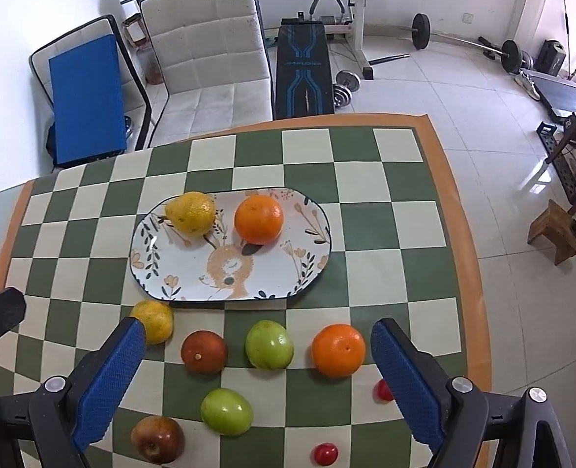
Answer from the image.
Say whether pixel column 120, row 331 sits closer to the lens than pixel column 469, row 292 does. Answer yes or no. yes
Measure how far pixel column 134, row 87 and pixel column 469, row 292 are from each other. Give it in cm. 120.4
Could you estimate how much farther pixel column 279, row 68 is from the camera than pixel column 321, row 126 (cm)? 95.2
